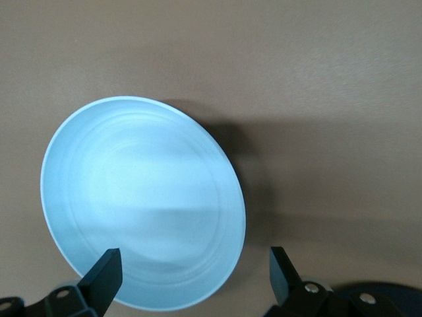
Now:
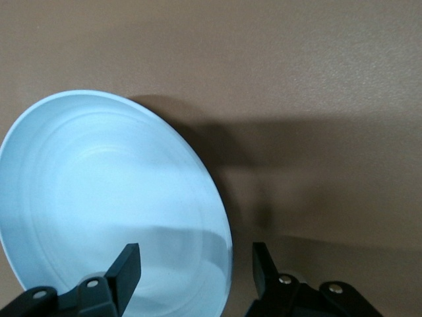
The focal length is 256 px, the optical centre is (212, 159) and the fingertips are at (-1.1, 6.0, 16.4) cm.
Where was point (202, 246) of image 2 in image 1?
[219, 219]
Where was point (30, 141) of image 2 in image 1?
[72, 137]
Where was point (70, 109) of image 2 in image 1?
[109, 111]
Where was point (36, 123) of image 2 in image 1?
[81, 122]
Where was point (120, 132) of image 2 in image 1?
[151, 129]
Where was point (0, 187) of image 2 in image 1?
[45, 175]
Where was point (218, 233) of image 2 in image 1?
[234, 210]
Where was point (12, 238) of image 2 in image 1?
[54, 217]
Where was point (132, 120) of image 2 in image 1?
[162, 119]
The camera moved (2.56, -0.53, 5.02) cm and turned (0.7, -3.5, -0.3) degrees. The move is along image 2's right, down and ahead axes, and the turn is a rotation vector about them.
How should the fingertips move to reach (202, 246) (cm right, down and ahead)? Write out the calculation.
Same point in image 1: (219, 219)
Lens distortion: small
Corrected for the turn = (219, 219) rotated by (-0.7, 3.5, 0.3) degrees = (234, 223)
Parallax in x = 234 - 202 = 32 px
Pixels from centre = 234 - 212 = 22 px
Depth = (focal length * move right - pixels from centre * move ahead) / parallax = (256 * 2.56 - 22 * 5.02) / 32 = (655.36 - 110.44) / 32 = 544.92 / 32 = 17.0 cm
Right of the camera = (x - centre x) * depth / focal length = (202 - 212) * 17.0 / 256 = -0.7 cm
Down from the camera = (y - centre y) * depth / focal length = (246 - 159) * 17.0 / 256 = 5.8 cm
Offset = (right, down, depth) - fingertips = (-0.7, 5.8, 17.0) - (-1.1, 6.0, 16.4) = (0.4, -0.2, 0.6) cm
Would the fingertips close on that exact spot? maybe
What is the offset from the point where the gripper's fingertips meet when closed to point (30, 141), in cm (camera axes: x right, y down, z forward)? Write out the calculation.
Same point in image 1: (72, 137)
Lens distortion: small
Corrected for the turn = (72, 137) rotated by (-0.7, 3.5, 0.3) degrees = (92, 140)
Parallax in x = 92 - 30 = 62 px
Pixels from centre = 92 - 212 = -120 px
Depth = (focal length * move right - pixels from centre * move ahead) / parallax = (256 * 2.56 - (-120) * 5.02) / 62 = (655.36 - (-602.4)) / 62 = 1257.76 / 62 = 20.3 cm
Right of the camera ≈ -14.7 cm
Down from the camera ≈ -1.4 cm
Offset = (right, down, depth) - fingertips = (-14.7, -1.4, 20.3) - (-1.1, 6.0, 16.4) = (-13.6, -7.4, 3.9) cm
Would the fingertips close on that exact spot? no
